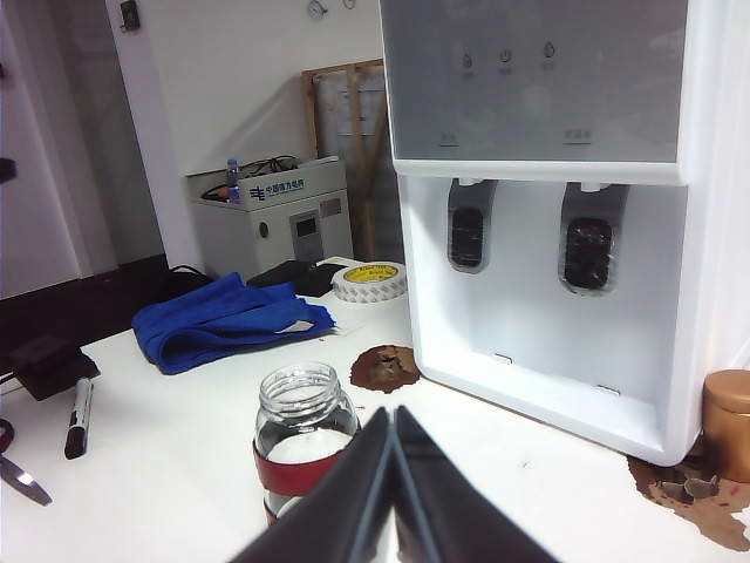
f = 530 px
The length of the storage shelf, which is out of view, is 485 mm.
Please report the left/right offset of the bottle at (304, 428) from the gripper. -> Left by 3.5 cm.
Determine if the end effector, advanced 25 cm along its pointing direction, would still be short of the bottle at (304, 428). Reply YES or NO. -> NO.
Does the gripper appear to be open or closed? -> The gripper appears to be closed.
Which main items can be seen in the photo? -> Glass jar, blue cloth, roll of tape, marker, white dispenser, brown container
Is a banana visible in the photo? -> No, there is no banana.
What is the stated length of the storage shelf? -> The stated length of the storage shelf is 485 mm.
